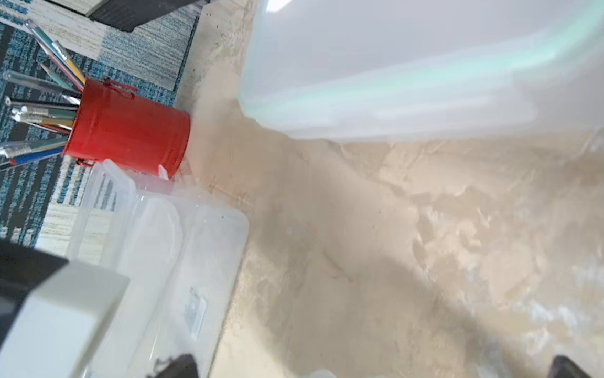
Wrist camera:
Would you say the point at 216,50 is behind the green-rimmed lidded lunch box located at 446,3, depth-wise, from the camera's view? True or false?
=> True
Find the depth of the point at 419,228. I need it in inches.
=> 7.3 inches from the camera.
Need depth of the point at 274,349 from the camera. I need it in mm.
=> Close to 271 millimetres.
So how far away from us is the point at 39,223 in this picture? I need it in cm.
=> Depth: 63.0 centimetres.
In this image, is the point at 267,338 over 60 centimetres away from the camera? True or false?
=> False
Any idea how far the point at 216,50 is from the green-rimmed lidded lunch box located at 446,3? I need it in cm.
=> roughly 45.7 centimetres
